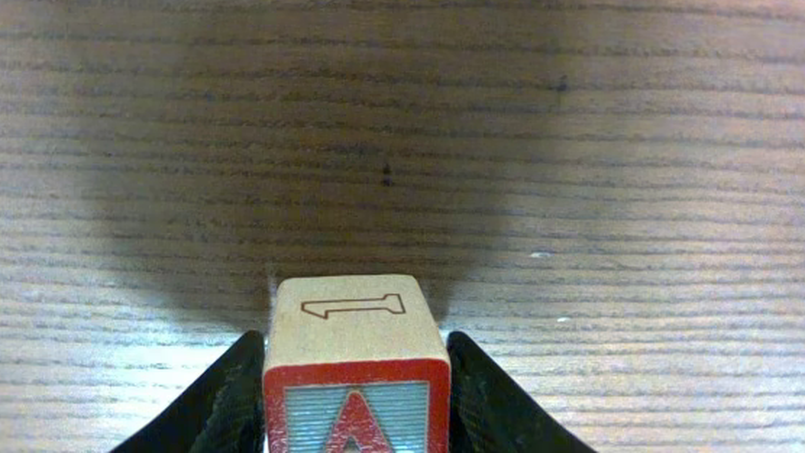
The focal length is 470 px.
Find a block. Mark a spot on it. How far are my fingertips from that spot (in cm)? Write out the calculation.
Where the fingertips would meet: at (345, 359), depth ≈ 9.5 cm
Block: at (356, 359), depth ≈ 7.1 cm
Ahead = object depth - fingertip depth = 7.1 - 9.5 = -2.4 cm
Right of the fingertips ≈ 0.2 cm
Down from the fingertips ≈ -0.8 cm
Total distance = √(ahead² + right² + down²) = √((-2.4)² + 0.2² + (-0.8)²) = 2.5 cm
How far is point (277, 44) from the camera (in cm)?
8.7
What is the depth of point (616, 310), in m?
0.107
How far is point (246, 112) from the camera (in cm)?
8.9
